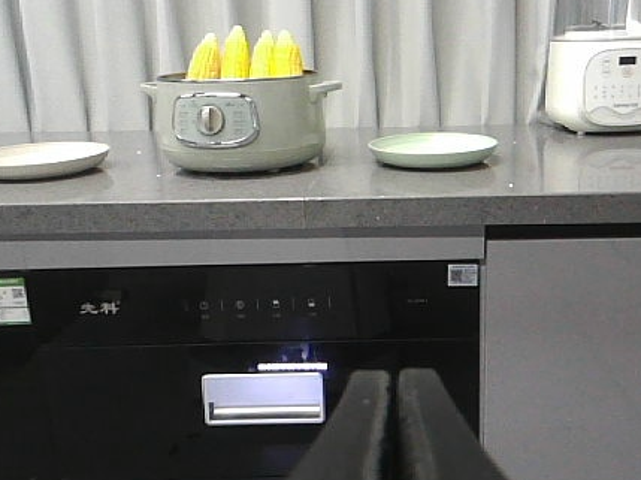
Q1. Please provide the camera-relative position of the corn as an (x, y, z) triple in centimetres, using the convention x right, y down, z forward.
A1. -28.9, -27.5, 114.1

